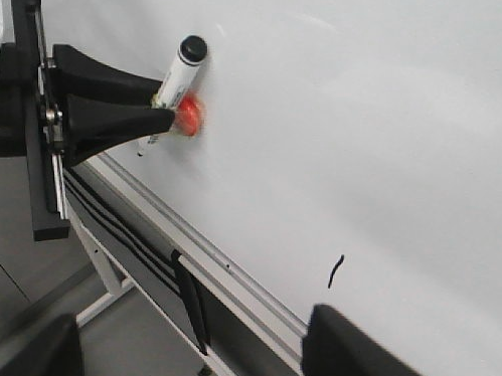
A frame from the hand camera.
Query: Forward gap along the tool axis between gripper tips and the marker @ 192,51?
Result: about 186 mm
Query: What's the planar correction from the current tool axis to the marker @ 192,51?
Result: 1 mm right and 58 mm up
